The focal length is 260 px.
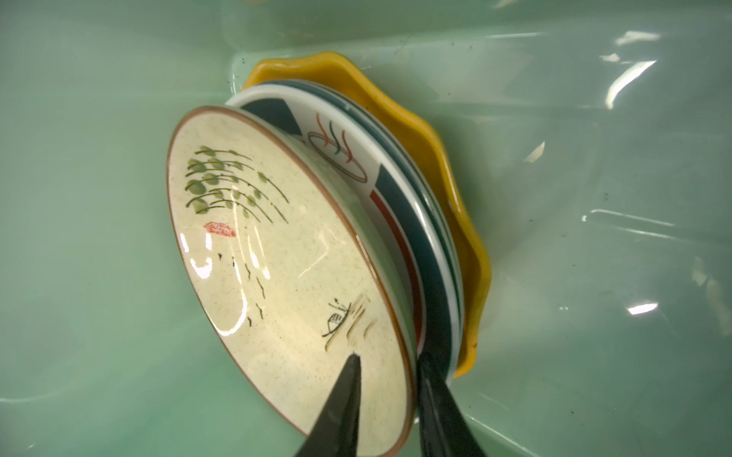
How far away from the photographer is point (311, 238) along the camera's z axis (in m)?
0.125

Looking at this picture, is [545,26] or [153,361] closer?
[545,26]

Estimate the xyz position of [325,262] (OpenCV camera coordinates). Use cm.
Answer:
(-2.6, 1.8, 12.4)

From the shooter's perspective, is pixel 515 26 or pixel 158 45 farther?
pixel 158 45

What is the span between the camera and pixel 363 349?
0.387 ft

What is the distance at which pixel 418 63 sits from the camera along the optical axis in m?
0.109

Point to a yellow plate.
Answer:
(435, 138)

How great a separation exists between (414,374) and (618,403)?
10.5cm

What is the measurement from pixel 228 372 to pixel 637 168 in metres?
0.247

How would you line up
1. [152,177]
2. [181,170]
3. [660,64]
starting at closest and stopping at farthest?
[660,64] < [181,170] < [152,177]

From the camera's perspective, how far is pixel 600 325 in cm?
10.7

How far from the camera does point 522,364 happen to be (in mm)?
132

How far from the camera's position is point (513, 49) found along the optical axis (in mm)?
90

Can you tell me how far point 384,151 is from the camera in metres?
0.079

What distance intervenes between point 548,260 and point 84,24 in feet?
0.752

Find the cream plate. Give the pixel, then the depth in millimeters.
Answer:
(277, 269), 145 millimeters

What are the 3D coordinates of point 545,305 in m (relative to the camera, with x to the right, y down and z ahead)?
(0.075, 0.035, 0.117)

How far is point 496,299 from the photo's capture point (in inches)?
5.04

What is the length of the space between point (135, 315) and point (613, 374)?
27.7 cm
